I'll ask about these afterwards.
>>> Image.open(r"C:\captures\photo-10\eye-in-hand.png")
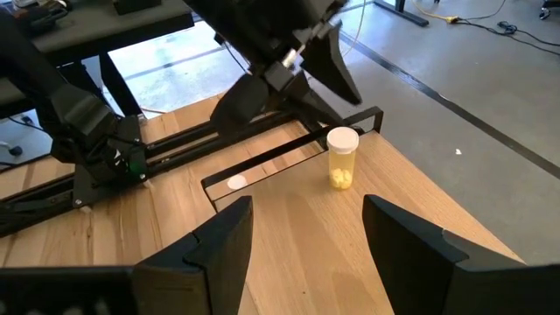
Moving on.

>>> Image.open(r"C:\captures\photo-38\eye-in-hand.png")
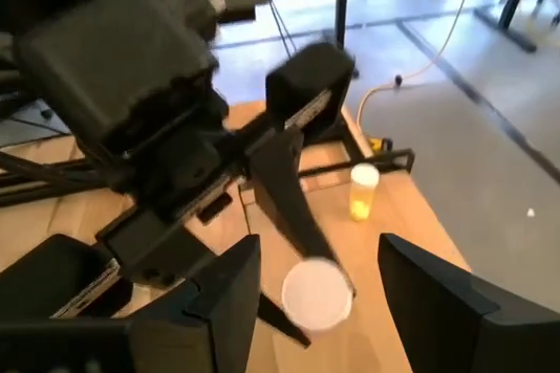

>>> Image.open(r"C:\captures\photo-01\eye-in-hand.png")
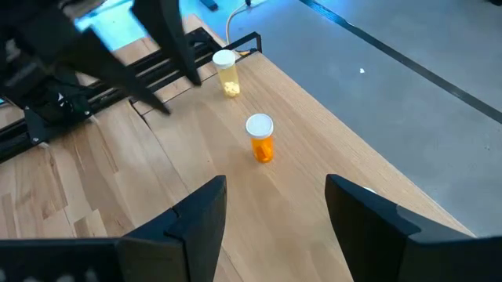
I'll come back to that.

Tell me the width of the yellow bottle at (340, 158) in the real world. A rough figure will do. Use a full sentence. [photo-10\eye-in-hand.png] The estimated width of the yellow bottle at (340, 158) is 2 centimeters.
